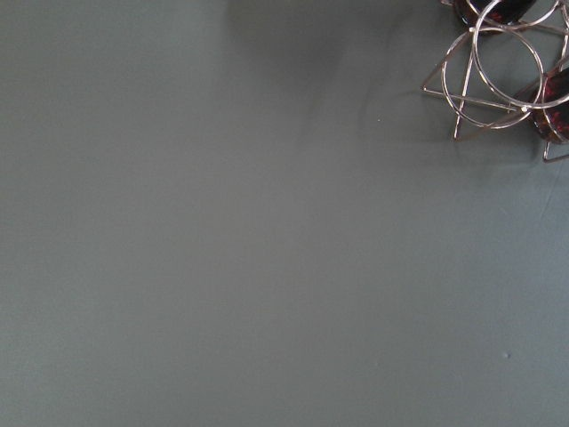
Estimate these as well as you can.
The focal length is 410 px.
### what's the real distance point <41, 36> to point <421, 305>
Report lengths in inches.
Roughly 19.0 in

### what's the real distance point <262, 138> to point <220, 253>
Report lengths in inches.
Roughly 4.9 in

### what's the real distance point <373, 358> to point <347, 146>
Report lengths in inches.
Roughly 8.4 in

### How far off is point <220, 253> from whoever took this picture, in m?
Roughly 0.418 m

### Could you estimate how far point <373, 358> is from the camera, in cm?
Roughly 41.0 cm

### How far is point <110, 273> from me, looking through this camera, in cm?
Roughly 41.8 cm

